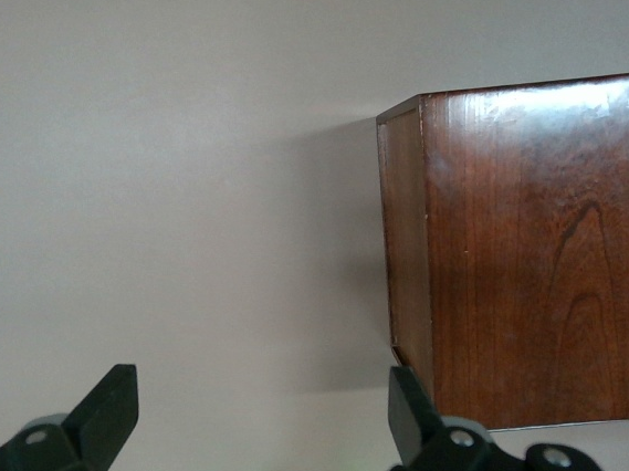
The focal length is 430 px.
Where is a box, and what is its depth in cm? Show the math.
Pixel: (530, 257)
Opposite edges: (507, 86), (529, 425)
Span in pixels = sqrt((529 - 507)**2 + (425 - 86)**2) = 340 px
Real span ~ 33.7 cm
Distance = focal length * real span / span in pixels = 430 * 33.7 / 340 = 42.6 cm
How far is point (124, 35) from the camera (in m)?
0.583
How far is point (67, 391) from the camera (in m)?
0.662
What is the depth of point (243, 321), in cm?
64.2
